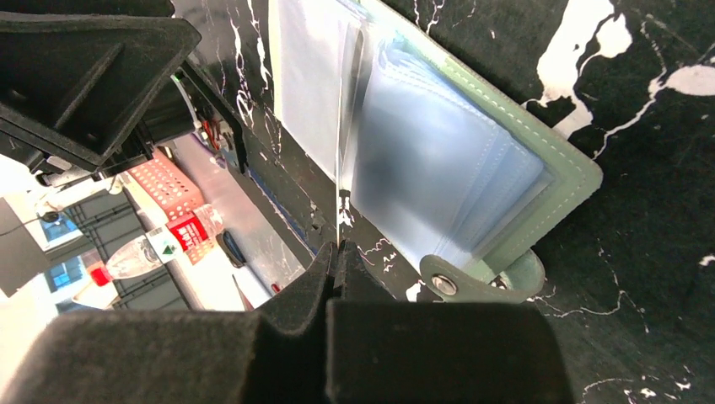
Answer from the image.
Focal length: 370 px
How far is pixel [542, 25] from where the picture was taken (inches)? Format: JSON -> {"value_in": 3.6}
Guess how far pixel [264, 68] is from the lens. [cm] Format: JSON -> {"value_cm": 23.1}
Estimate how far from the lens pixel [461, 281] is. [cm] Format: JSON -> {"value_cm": 11.3}
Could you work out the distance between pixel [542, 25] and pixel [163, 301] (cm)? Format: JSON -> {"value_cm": 247.5}
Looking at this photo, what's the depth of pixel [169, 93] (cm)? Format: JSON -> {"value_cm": 36.5}
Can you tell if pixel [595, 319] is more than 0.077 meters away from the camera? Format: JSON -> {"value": true}
